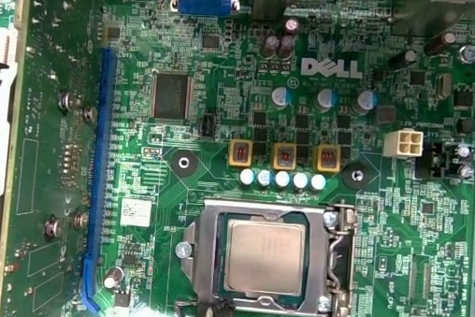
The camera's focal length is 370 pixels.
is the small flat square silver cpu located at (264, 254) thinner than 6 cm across Yes.
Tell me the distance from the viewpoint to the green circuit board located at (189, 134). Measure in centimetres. 16.4
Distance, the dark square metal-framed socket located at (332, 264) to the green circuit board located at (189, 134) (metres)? 0.082
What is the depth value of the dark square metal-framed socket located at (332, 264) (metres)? 0.155
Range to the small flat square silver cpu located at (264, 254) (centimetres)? 15.4
